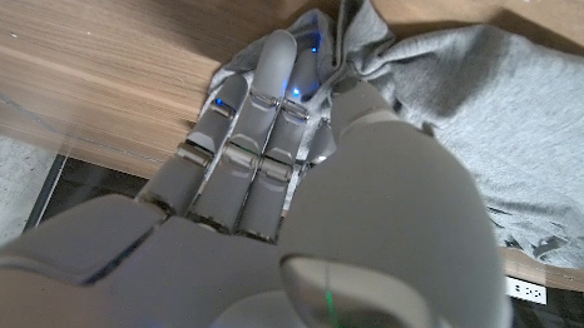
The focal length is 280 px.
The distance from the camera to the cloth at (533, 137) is 6 inches.
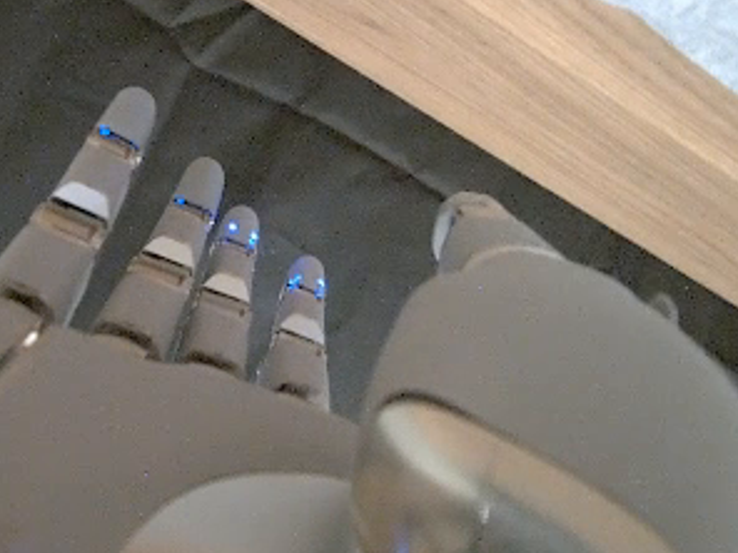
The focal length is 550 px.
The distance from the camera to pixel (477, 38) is 13 inches.
